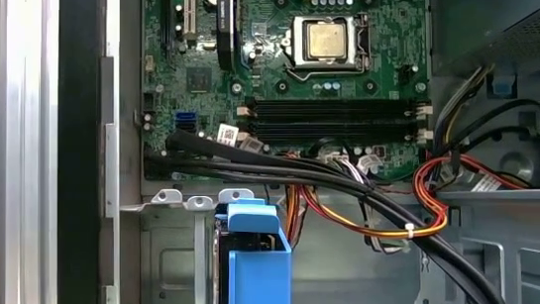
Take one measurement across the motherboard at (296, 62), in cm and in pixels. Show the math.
Actual size ≈ 24.4 cm
Opposite edges: (143, 62), (427, 62)
Size in the image = 427 - 143 = 284 px
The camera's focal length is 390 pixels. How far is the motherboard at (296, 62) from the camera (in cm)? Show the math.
Depth = focal length · actual size / size in the image = 390 · 24.4 / 284 = 33.5 cm
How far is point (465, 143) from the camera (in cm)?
32.6
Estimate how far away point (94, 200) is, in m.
0.178
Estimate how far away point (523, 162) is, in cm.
33.7
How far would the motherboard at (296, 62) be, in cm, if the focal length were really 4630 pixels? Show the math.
Depth = focal length · actual size / size in the image = 4630 · 24.4 / 284 = 397.8 cm
